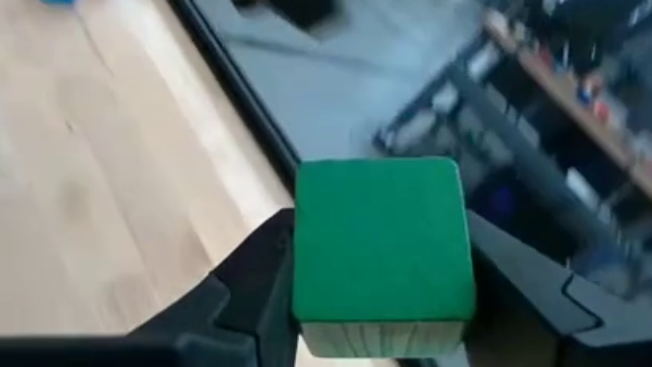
estimated width of the green cube: 1 inch
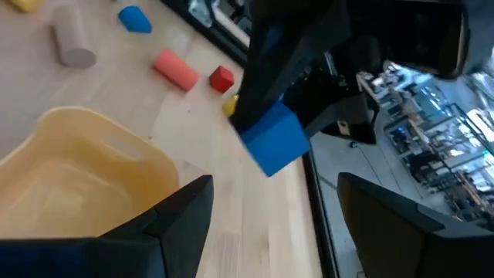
estimated width of the cube: 1 inch
